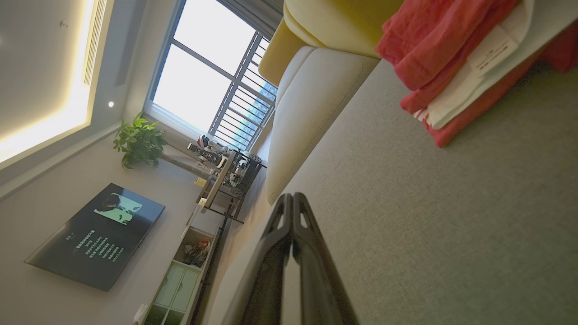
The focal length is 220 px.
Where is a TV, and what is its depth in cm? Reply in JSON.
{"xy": [87, 252], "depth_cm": 208.3}
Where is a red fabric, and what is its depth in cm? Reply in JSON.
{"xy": [436, 30], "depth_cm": 16.1}
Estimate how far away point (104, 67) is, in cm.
275.7
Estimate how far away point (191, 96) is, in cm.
402.2
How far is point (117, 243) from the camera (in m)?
2.295
